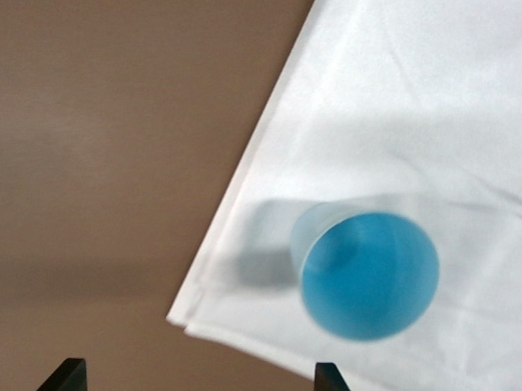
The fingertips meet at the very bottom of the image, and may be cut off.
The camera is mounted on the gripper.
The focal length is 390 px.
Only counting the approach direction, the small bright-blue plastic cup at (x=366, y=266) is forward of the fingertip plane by 12cm.
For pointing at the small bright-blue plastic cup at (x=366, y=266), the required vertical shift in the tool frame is up.
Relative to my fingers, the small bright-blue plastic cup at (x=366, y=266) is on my right.
